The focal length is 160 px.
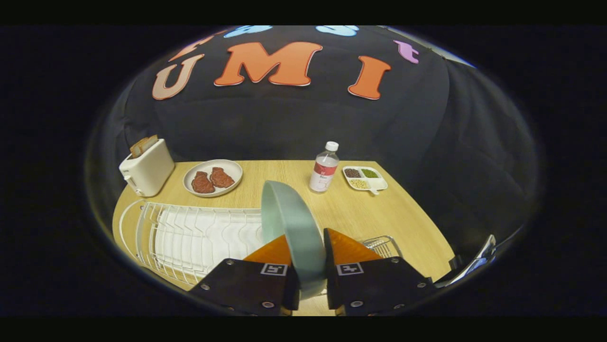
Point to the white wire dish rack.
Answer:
(199, 237)

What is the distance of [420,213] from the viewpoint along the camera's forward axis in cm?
45.0

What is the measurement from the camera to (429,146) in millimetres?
674

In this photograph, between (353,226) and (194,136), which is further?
(194,136)

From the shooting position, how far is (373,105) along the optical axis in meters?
0.532

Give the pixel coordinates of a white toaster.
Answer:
(147,169)

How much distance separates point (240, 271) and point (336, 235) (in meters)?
0.082

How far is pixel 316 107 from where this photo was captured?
51.6 cm

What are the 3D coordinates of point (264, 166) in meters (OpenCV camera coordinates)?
(-0.154, -0.046, 0.541)

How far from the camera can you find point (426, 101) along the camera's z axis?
50.9 cm

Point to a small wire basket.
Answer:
(383, 246)

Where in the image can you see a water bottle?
(324,167)

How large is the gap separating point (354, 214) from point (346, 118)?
0.416 metres

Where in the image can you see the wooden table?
(360, 213)

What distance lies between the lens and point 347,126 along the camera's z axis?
587 mm

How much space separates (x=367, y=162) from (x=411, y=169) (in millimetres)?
362

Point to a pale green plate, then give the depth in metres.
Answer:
(290,226), 0.098 metres

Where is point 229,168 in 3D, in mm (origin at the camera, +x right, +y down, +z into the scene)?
(-269, -35, 485)

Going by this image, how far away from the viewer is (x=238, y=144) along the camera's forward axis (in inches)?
22.56

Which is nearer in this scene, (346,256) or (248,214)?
(346,256)

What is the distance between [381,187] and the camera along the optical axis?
1.666 feet

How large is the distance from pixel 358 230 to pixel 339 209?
3.52 inches
